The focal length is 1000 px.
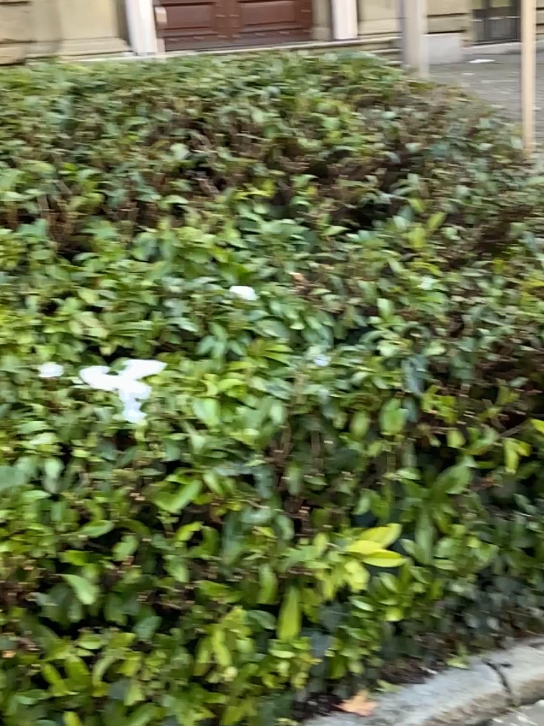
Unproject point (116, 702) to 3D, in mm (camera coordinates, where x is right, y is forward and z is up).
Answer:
(-326, 2210, -714)

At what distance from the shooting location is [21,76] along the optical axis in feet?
10.9

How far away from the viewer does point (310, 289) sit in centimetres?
257

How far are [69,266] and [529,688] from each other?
1.52 m

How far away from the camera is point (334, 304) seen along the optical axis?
99.3 inches

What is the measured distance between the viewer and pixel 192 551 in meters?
2.20

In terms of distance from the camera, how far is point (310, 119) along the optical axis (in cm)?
321

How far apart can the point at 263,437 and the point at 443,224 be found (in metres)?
0.95

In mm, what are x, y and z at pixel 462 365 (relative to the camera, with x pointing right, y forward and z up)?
(467, 2444, -8)

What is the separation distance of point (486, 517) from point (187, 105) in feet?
5.23

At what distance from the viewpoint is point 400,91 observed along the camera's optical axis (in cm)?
353

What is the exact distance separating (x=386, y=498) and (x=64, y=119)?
1523 millimetres

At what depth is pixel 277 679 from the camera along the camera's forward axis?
93.6 inches

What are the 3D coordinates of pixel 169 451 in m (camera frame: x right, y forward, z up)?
(-0.23, 2.27, -0.19)

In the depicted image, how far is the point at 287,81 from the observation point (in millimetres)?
3489

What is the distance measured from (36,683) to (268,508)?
1.93ft

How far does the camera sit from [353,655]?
2408mm
